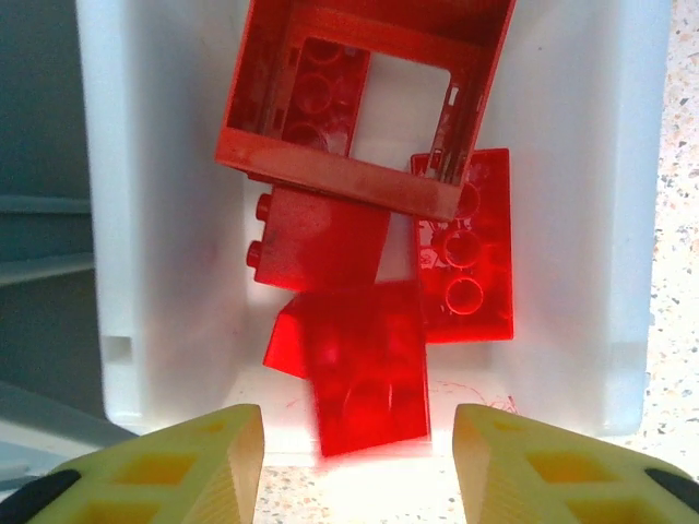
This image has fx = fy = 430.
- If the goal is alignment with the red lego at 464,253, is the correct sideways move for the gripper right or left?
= right
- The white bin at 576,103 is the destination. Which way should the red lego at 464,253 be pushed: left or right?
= right
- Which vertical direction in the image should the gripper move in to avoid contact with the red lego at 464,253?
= down
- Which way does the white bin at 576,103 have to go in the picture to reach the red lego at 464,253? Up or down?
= down
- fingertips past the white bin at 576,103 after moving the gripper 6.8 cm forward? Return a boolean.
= True
